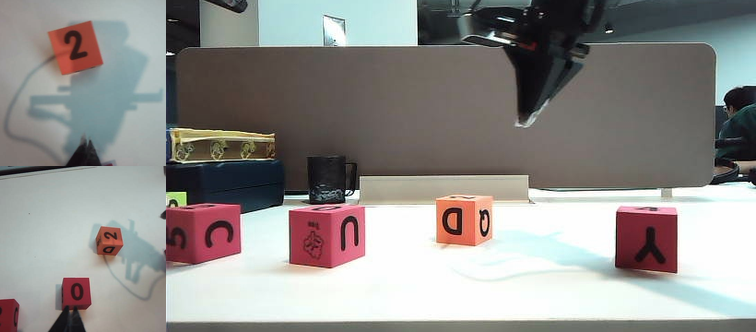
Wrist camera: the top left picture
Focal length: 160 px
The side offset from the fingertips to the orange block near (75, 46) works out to 2.3 centimetres to the left.
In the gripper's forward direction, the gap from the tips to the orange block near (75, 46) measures 10.9 centimetres.
